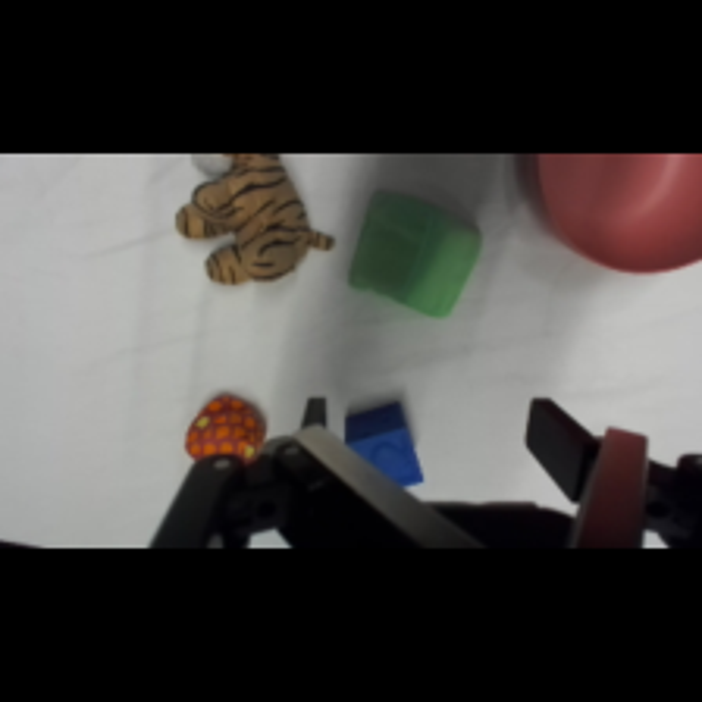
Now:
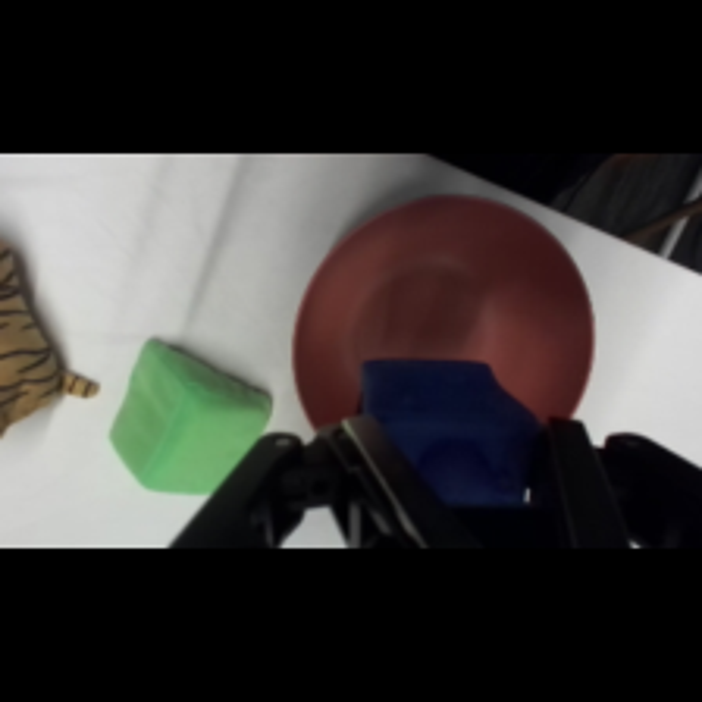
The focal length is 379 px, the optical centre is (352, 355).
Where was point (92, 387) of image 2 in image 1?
[330, 241]
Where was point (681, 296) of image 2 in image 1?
out of view
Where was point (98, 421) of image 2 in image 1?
[335, 270]
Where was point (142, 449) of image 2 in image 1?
[397, 271]
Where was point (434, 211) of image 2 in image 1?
out of view
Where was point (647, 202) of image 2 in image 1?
out of view
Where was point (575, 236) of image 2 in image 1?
out of view
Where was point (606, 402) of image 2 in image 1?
out of view
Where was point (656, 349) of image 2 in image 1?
out of view
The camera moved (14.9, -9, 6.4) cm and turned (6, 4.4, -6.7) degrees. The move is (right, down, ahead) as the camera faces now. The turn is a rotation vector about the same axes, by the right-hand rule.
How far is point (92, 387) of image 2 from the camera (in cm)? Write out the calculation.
In image 1: (330, 241)
Lens distortion: small
With the camera's turn undone = (330, 241) rotated by (-6, -4.4, 6.7) degrees = (313, 279)
Disparity in x = 313 - 92 = 221 px
Pixels from centre = 313 - 352 = -39 px
Depth = (focal length × move right - pixels from centre × move ahead) / disparity = (379 × 14.9 - (-39) × 6.4) / 221 = (5647.1 - (-249.6)) / 221 = 5896.7 / 221 = 26.7 cm
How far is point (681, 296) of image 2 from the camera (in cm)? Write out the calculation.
In image 1: out of view, so can't triangulate
Depth by eye ≈ 27.7 cm
